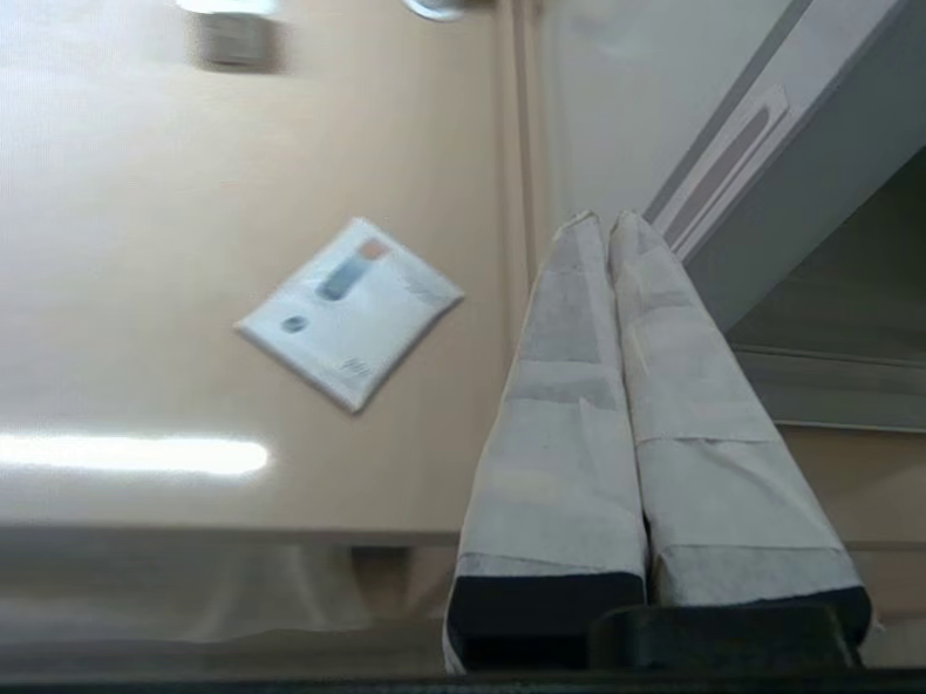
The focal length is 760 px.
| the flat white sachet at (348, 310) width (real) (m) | 0.127 |
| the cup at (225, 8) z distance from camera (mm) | 593 |
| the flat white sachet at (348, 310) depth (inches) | 21.5 |
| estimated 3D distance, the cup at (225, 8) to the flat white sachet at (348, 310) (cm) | 26.3 |
